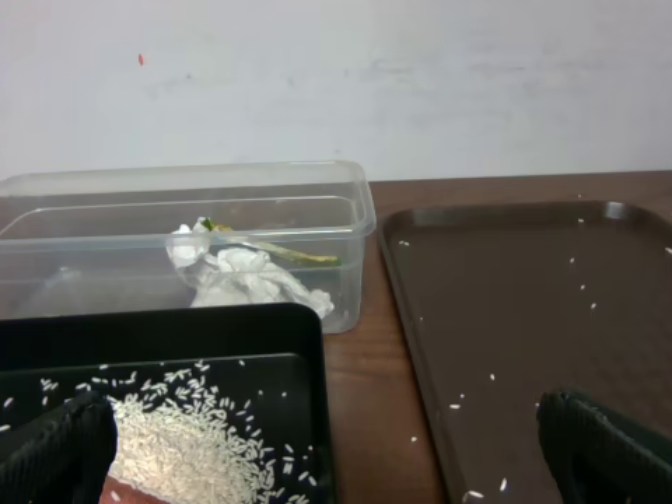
In this image, the tub located at (83, 240) sits on the gripper's left.
Depth-wise, along the approach, the tub located at (83, 240) lies in front of the fingers by 20 centimetres.
